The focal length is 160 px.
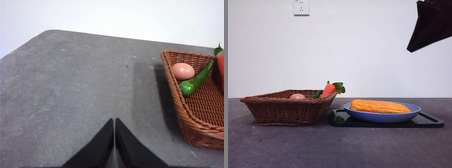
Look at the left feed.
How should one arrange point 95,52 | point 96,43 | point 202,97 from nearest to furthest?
point 202,97, point 95,52, point 96,43

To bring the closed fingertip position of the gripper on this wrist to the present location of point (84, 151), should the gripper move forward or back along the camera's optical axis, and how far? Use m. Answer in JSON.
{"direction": "back", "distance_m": 0.046}

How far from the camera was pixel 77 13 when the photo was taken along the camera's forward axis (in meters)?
0.66

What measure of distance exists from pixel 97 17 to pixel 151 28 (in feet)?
0.76

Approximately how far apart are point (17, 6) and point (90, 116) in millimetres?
631

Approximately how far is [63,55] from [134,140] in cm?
45.3

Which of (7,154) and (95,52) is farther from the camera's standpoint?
(95,52)

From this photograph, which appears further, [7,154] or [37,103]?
[37,103]

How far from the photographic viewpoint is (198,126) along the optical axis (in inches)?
8.19

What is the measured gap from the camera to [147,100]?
345 millimetres

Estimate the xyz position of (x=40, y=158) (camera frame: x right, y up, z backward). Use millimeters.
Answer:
(-99, -100, -214)

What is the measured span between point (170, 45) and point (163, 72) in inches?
10.90

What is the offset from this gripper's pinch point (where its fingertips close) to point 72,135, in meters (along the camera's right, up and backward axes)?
(-0.068, -0.051, -0.128)

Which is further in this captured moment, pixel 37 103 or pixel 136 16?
pixel 136 16

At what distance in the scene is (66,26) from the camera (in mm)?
690

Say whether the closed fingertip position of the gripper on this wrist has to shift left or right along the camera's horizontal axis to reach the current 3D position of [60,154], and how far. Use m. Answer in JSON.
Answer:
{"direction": "left", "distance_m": 0.076}

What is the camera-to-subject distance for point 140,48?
614 mm

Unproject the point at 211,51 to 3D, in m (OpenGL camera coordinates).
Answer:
(0.403, 0.135, -0.668)

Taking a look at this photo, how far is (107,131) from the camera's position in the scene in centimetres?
9.8

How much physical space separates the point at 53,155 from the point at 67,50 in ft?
1.25

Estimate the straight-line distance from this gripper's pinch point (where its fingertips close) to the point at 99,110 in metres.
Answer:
0.19

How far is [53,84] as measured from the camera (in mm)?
359

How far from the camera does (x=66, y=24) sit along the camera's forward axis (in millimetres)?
685

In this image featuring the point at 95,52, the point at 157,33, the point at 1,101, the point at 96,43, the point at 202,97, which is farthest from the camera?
the point at 157,33

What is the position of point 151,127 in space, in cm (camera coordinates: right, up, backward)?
(6.5, -7.7, -28.1)

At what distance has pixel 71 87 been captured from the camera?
358 mm

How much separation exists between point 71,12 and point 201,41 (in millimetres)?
572
